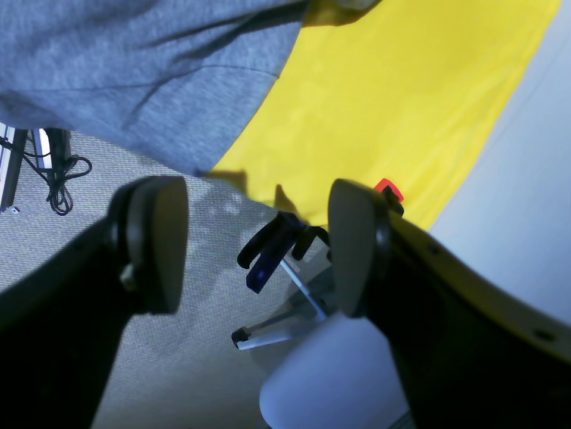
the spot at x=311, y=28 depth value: 0.227 metres
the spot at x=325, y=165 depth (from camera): 0.273 metres
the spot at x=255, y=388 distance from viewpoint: 1.404 metres
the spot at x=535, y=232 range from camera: 0.411 metres
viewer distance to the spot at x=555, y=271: 0.463 metres
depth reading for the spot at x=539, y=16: 0.286 metres
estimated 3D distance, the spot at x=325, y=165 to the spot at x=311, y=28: 0.100 metres
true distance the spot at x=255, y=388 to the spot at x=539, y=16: 1.484 metres
